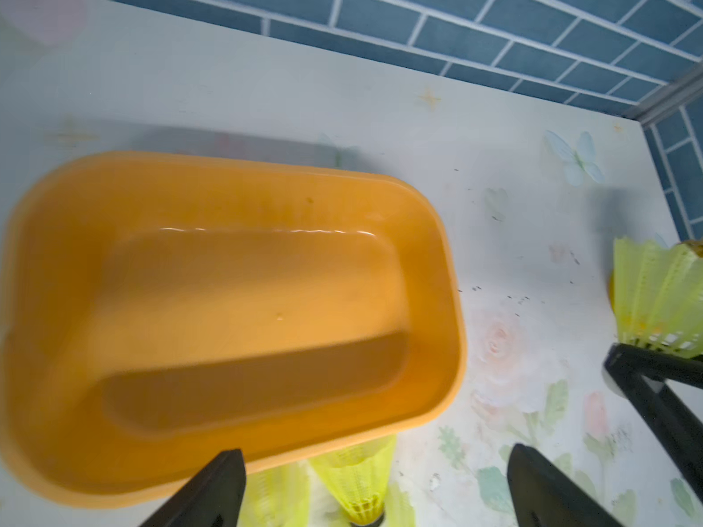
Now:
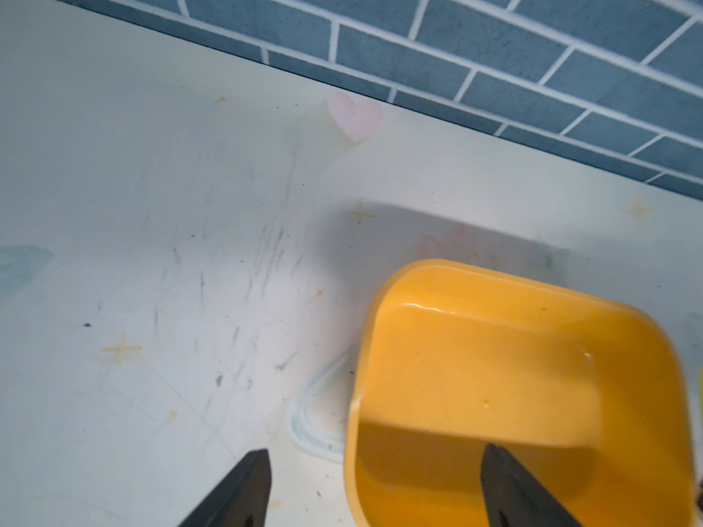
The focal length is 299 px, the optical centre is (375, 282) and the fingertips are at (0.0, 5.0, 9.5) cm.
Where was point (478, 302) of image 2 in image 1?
[231, 207]
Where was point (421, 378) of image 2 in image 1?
[190, 308]
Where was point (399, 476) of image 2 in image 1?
[176, 418]
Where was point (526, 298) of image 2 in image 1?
[280, 190]
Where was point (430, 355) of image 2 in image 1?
[200, 281]
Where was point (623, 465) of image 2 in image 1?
[423, 335]
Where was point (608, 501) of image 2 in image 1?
[412, 372]
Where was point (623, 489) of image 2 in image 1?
[423, 356]
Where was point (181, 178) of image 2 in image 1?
out of view
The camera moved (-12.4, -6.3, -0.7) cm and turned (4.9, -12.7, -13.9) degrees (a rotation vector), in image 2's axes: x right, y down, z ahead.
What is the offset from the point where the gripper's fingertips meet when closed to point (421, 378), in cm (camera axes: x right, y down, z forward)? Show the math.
Same point in image 1: (190, 308)
Lens distortion: small
With the camera's turn undone = (190, 308) rotated by (-4.9, 12.7, 13.9) degrees = (267, 296)
Shift in x = 267 − 421 = -154 px
Pixels from centre = 267 − 375 = -108 px
Depth = (focal length × move right − pixels from centre × move ahead) ÷ shift = (299 × (-12.4) − (-108) × (-0.7)) ÷ (-154) = (-3707.6 − 75.6) ÷ (-154) = -3783.2 ÷ (-154) = 24.6 cm
Right of the camera ≈ 3.8 cm
Down from the camera ≈ 7.3 cm
From the fingertips = (right, down, depth) − fingertips = (3.8, 7.3, 24.6) − (0.0, 5.0, 9.5) = (3.8, 2.3, 15.1) cm
Would the fingertips close on that exact spot? no
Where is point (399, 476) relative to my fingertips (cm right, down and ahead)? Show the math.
Same point in image 1: (176, 418)
Lens distortion: small
With the camera's turn undone = (176, 418) rotated by (-4.9, 12.7, 13.9) degrees = (229, 391)
Shift in x = 229 − 399 = -170 px
Pixels from centre = 229 − 375 = -146 px
Depth = (focal length × move right − pixels from centre × move ahead) ÷ shift = (299 × (-12.4) − (-146) × (-0.7)) ÷ (-170) = (-3707.6 − 102.2) ÷ (-170) = -3809.8 ÷ (-170) = 22.4 cm
Right of the camera ≈ 1.8 cm
Down from the camera ≈ 13.5 cm
From the fingertips = (right, down, depth) − fingertips = (1.8, 13.5, 22.4) − (0.0, 5.0, 9.5) = (1.8, 8.5, 12.9) cm
Would the fingertips close on that exact spot? no
